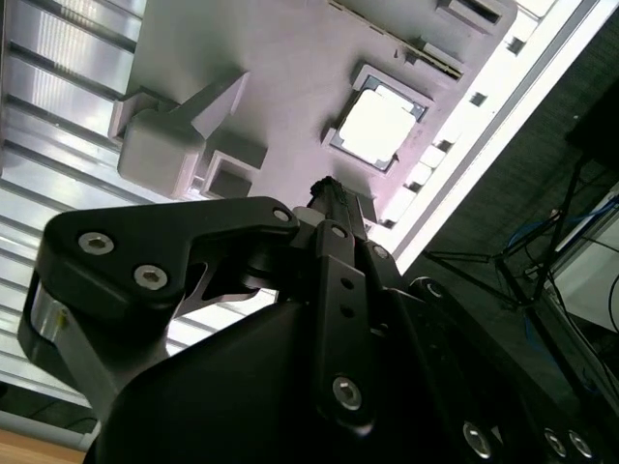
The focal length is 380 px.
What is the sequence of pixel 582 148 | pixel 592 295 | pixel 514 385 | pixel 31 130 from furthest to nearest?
1. pixel 592 295
2. pixel 582 148
3. pixel 31 130
4. pixel 514 385

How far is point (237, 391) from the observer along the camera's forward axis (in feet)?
0.21

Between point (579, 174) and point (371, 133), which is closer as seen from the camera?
point (371, 133)

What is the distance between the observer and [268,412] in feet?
0.21

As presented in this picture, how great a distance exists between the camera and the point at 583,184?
3.853 ft

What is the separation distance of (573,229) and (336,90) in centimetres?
104.4

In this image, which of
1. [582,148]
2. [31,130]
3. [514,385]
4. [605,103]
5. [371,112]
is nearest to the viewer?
[514,385]

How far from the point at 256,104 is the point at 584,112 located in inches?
46.22

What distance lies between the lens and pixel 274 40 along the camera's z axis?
0.26m

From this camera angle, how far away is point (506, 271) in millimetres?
1157

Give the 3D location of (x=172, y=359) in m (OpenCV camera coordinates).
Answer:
(-0.024, 0.023, 0.066)

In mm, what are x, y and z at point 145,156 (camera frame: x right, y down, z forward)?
(-65, -29, 153)

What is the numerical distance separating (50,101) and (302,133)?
194 mm

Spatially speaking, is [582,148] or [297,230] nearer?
[297,230]

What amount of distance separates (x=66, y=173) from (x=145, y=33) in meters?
0.14

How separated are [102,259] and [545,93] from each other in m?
0.31

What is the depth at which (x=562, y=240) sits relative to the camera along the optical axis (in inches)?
41.54

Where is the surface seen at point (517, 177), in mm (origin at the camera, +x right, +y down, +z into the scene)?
(656, -161, 1191)

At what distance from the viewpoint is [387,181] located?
30.7 centimetres

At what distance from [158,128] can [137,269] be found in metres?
0.09

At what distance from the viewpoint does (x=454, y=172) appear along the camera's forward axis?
30.6cm

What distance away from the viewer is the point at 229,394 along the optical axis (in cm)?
6.3

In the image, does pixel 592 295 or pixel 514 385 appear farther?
pixel 592 295
